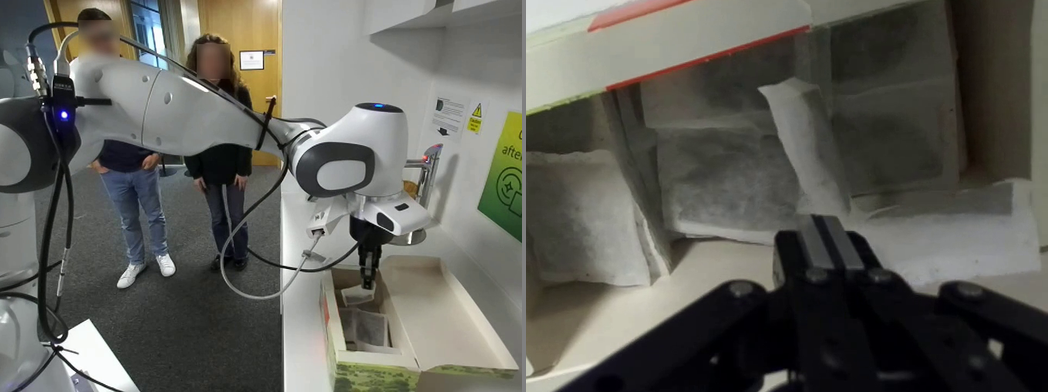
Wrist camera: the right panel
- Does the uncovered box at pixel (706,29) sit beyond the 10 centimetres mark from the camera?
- yes
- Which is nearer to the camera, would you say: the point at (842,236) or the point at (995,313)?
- the point at (995,313)
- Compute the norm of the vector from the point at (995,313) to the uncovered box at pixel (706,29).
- 11.4 centimetres
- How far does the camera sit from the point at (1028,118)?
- 20.6 centimetres
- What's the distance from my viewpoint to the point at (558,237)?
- 25.7 centimetres
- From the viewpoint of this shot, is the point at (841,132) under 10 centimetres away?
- no
